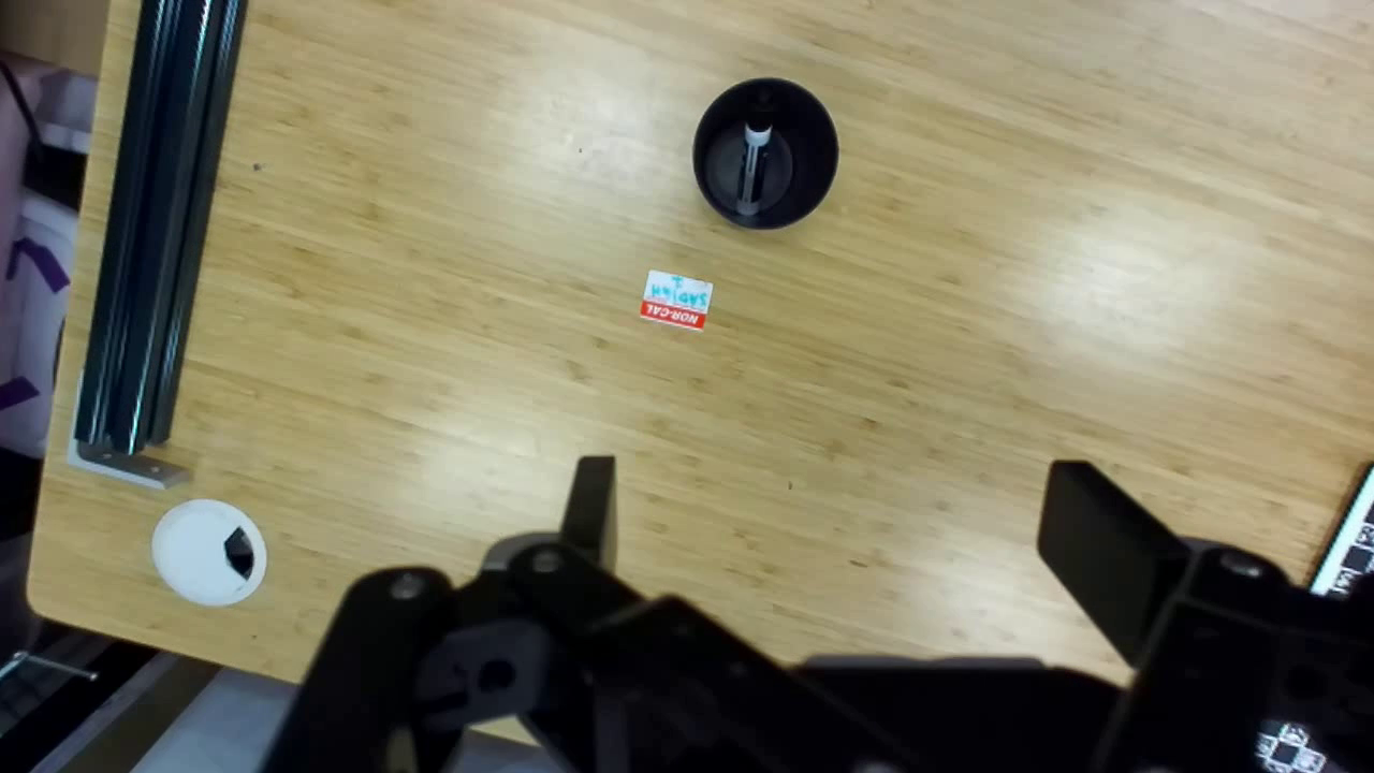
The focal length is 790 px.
Query: How much jaw opening does the white disc @ <195, 550> require, in inches? Leave out the unit.
Result: 3.8
Query: Which one is more distant from the lens: the white disc @ <195, 550> or the cup @ <807, 162>?
Result: white disc
Query: nearer the camera? the red-and-white label @ <676, 301> or the marker @ <755, 166>
Result: marker
